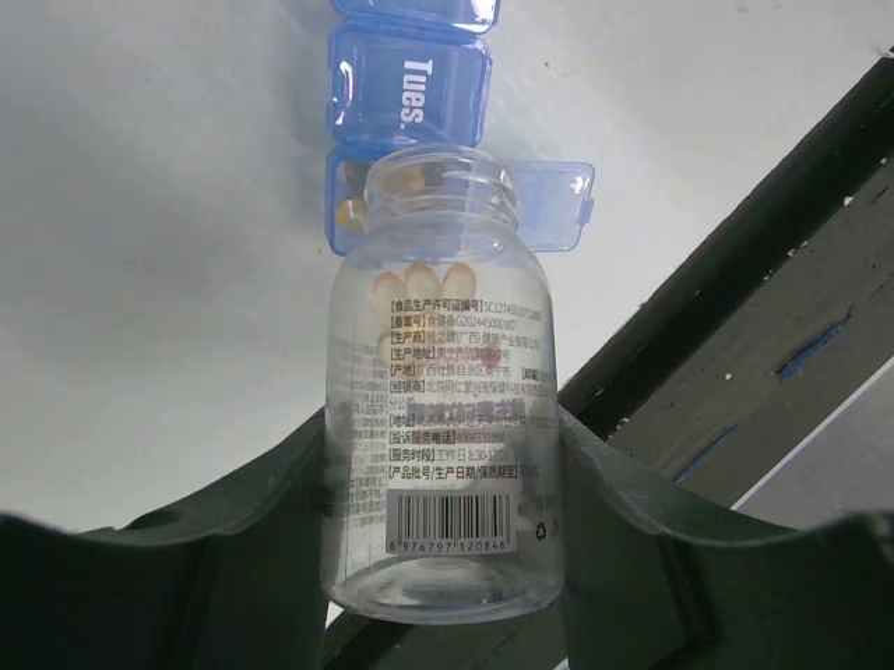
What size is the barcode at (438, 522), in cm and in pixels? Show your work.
Real span ≈ 2.3 cm
Edge pixels: (387, 522), (514, 522)
Apparent span = 514 − 387 = 127 px
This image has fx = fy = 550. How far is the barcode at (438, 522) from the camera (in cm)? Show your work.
Depth = focal length × real span / apparent span = 550 × 2.3 / 127 = 10.0 cm
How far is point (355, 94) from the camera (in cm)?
13.0
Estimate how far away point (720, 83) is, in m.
0.184
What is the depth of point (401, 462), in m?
0.102
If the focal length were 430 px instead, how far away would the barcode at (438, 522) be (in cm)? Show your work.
Depth = focal length × real span / apparent span = 430 × 2.3 / 127 = 7.8 cm
